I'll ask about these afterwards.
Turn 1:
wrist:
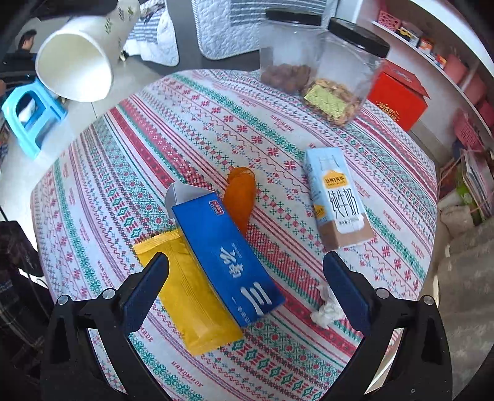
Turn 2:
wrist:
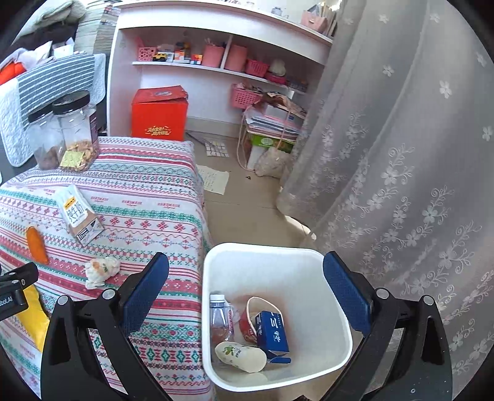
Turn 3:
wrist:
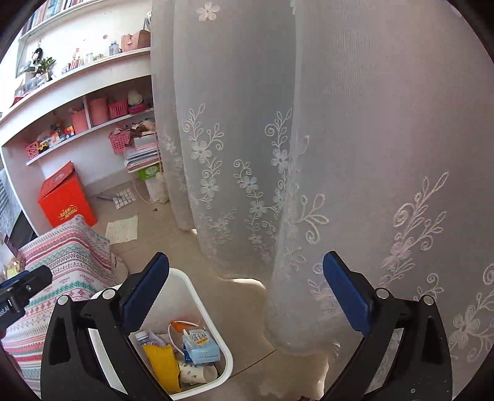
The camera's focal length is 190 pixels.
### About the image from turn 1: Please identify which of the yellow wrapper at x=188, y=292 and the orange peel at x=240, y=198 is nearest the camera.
The yellow wrapper

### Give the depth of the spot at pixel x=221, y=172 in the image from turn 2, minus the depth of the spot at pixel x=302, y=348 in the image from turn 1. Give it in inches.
29.1 in

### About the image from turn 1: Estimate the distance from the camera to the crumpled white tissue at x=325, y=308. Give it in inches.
5.9 in

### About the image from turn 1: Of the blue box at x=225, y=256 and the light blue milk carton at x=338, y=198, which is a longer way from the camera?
The light blue milk carton

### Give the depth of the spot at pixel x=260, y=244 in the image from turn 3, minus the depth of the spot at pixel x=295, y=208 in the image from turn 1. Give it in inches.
9.3 in

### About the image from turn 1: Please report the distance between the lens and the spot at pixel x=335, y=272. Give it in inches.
3.5 in

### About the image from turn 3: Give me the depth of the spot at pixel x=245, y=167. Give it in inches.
13.2 in

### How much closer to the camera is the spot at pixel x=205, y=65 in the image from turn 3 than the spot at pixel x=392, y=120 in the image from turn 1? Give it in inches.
1.7 in

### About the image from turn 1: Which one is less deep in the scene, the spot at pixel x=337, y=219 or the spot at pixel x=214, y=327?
The spot at pixel x=214, y=327

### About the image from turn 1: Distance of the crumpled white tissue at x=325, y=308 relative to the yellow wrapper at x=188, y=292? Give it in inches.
5.1 in

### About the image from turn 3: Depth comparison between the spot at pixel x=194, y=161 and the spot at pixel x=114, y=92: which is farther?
The spot at pixel x=114, y=92

